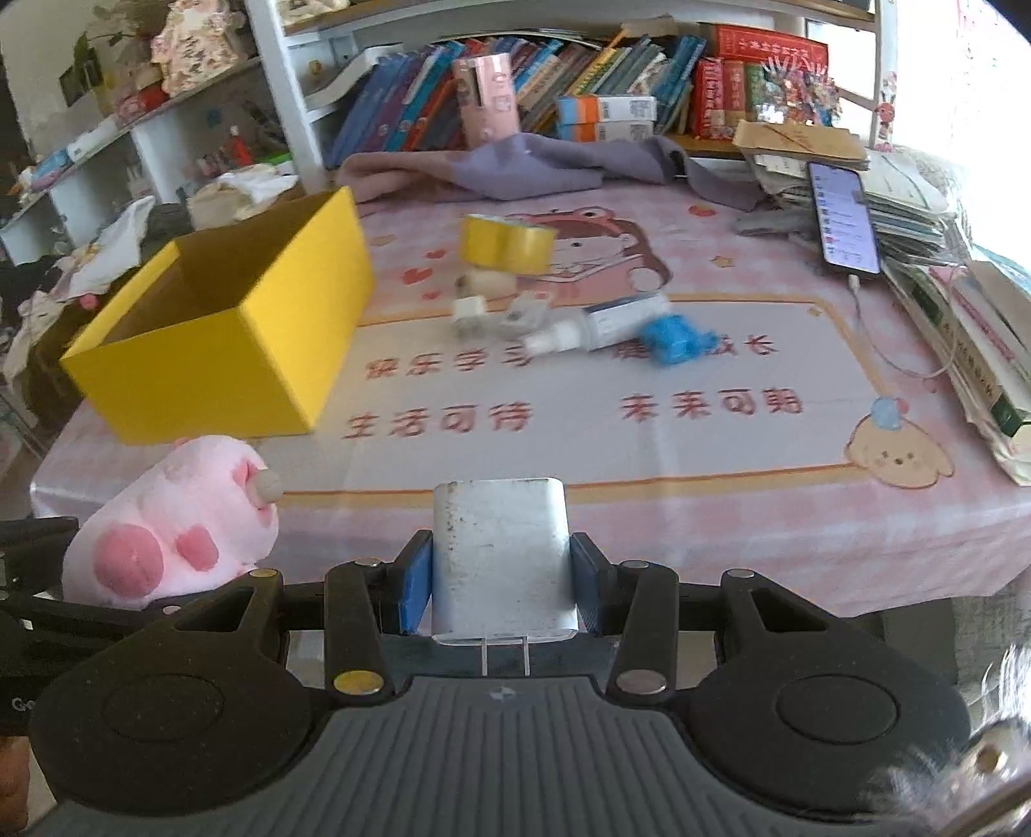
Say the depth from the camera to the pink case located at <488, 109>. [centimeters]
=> approx. 57.8 cm
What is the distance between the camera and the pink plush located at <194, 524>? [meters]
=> approx. 0.135 m
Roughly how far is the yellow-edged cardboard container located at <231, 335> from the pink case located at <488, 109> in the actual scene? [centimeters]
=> approx. 52.5 cm
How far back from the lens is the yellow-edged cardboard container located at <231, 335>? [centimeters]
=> approx. 27.4 cm
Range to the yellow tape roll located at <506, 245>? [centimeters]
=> approx. 40.0 cm
